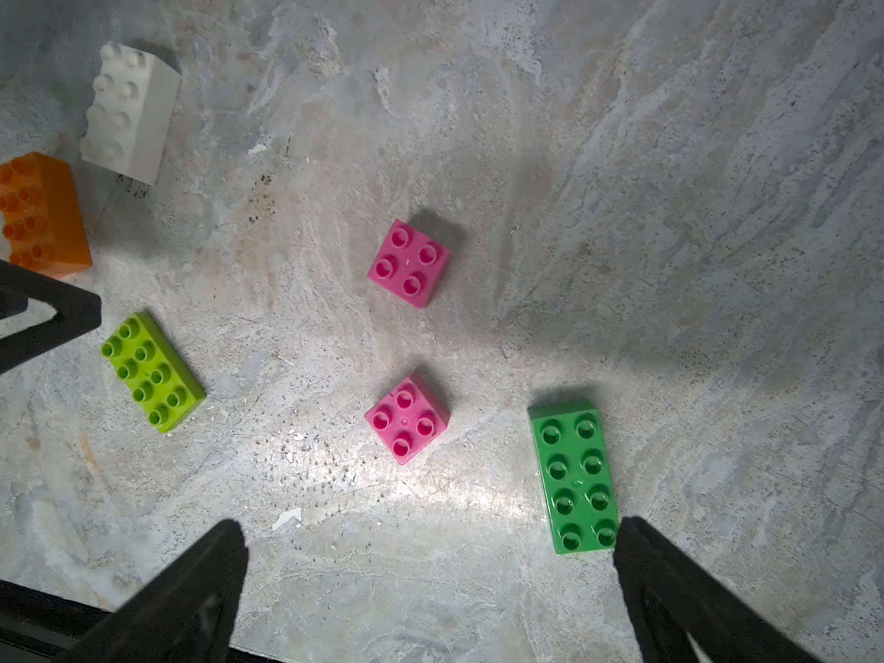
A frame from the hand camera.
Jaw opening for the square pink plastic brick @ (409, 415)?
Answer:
From the image, the width of the square pink plastic brick @ (409, 415) is estimated at 3.4 cm.
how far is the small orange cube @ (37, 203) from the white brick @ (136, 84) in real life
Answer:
distance from the white brick @ (136, 84) to the small orange cube @ (37, 203) is roughly 8.9 cm
